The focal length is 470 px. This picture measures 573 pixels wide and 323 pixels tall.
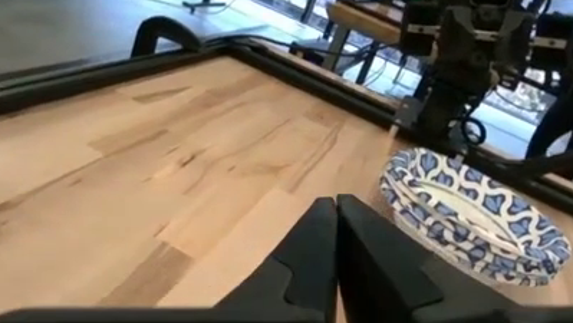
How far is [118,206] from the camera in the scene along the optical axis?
35.7cm

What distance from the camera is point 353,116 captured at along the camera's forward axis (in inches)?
29.20

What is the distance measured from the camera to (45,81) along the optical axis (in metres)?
0.45

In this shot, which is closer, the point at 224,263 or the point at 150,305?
the point at 150,305

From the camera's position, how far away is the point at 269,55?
821 mm

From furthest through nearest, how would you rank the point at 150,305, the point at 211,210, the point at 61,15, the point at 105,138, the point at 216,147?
the point at 61,15 > the point at 216,147 > the point at 105,138 > the point at 211,210 > the point at 150,305

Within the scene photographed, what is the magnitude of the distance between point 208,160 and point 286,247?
1.293ft

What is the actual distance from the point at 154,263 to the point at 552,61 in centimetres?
46.4

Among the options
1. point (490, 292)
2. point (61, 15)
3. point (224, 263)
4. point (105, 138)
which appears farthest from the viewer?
point (61, 15)

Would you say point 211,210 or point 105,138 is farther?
point 105,138

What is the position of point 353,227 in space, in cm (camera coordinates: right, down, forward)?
(1.3, 1.2, 8.7)

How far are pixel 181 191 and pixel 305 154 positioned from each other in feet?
0.62

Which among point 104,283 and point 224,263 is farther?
point 224,263

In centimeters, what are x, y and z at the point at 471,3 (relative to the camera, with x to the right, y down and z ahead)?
(21.8, -18.6, 53.4)

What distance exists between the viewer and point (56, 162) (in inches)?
14.76

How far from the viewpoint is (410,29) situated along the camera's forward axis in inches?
21.70

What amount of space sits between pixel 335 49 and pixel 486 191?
1.90 meters

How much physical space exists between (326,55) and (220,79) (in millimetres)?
1856

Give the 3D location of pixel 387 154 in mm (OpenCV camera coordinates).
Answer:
(139, -10, 645)

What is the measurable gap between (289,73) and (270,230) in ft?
1.41

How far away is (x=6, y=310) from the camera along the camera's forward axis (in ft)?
0.83

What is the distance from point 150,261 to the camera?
1.048ft

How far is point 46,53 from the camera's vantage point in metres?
2.55
